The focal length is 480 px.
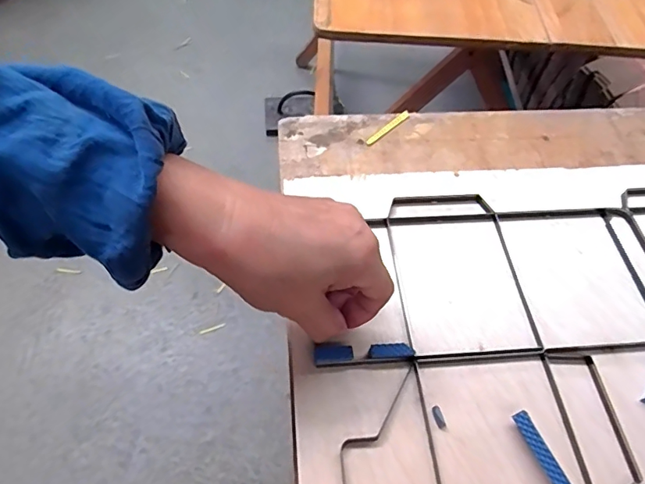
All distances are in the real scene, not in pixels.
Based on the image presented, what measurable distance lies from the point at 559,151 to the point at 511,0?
0.31 metres

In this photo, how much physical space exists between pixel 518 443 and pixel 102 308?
1103mm

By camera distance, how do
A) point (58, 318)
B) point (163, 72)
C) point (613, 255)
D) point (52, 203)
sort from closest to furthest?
point (52, 203), point (613, 255), point (58, 318), point (163, 72)

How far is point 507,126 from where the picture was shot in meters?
0.48

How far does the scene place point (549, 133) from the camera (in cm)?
47.7

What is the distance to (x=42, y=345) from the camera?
3.679 feet

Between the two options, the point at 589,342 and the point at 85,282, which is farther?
the point at 85,282

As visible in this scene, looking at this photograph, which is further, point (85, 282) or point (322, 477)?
point (85, 282)

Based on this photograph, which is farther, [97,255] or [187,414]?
[187,414]

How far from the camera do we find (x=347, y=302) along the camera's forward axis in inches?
12.31

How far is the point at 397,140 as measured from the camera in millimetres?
460

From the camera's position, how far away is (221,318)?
1166mm

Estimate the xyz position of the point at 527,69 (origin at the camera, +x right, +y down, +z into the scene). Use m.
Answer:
(0.651, -0.550, 1.525)

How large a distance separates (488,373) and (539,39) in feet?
1.55

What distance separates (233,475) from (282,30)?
1550mm

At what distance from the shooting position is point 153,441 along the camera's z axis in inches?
39.62

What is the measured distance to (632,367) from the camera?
1.053 feet

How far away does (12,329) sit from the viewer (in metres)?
1.13

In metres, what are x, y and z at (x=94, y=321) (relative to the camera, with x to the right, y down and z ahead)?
(-0.551, 0.192, 1.161)

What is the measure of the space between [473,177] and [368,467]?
25.2 cm

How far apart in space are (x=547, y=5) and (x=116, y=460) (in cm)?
111.4

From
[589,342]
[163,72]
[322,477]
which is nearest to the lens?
[322,477]

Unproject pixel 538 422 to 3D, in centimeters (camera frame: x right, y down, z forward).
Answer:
(13.6, 11.3, 30.1)
